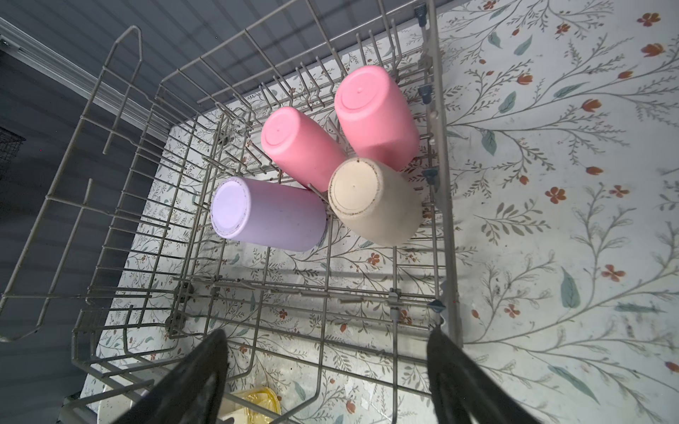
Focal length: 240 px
If a sheet slid horizontally across the camera's lens and covered the beige cup at (371,201) before the lilac cup at (264,213), which side did it come in from, left or right?
=> right
If a vertical crop line were drawn between the beige cup at (371,201) and the lilac cup at (264,213), which side, left or right, should you keep to retain the lilac cup at (264,213)?
=> left
